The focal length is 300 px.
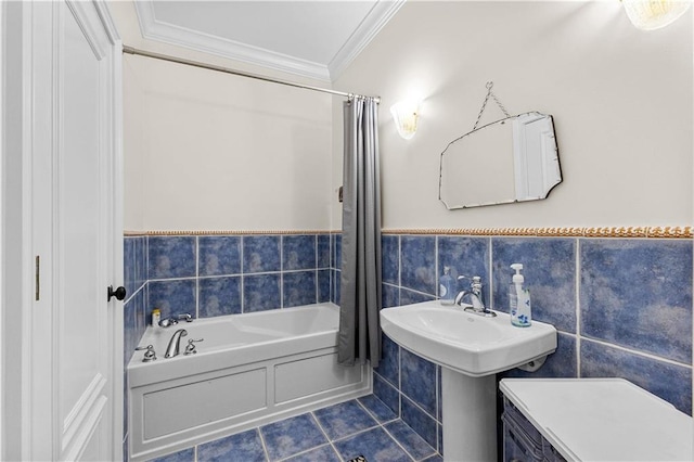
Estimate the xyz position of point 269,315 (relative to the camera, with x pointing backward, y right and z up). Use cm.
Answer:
(-252, -64, -69)

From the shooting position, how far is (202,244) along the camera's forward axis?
2.34 meters

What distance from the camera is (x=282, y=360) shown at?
1.91m

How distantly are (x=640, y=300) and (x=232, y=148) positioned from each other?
2.53 meters

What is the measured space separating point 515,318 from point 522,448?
43 centimetres

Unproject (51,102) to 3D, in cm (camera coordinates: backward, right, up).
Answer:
(-75, -73, 32)

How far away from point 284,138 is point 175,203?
1.02 m

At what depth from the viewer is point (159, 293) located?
7.29 feet

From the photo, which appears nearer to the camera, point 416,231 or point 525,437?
point 525,437

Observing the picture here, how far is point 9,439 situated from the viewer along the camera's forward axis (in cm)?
60

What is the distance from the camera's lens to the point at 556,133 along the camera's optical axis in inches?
44.1

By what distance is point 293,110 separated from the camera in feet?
8.77

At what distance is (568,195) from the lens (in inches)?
42.6

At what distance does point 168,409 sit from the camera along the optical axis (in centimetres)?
164

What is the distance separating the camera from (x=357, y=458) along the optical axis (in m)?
1.55

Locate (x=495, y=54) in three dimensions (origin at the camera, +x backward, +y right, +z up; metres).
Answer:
(-1.34, 0.65, 0.78)

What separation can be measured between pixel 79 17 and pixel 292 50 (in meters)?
1.78

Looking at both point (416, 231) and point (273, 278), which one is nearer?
point (416, 231)

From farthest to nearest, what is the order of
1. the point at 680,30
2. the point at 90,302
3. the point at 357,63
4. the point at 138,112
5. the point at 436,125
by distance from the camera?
the point at 357,63
the point at 138,112
the point at 436,125
the point at 90,302
the point at 680,30

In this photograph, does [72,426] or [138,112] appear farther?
[138,112]

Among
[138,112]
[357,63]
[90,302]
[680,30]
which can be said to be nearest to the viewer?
[680,30]

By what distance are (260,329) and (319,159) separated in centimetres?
154

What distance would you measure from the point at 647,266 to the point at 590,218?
8.1 inches
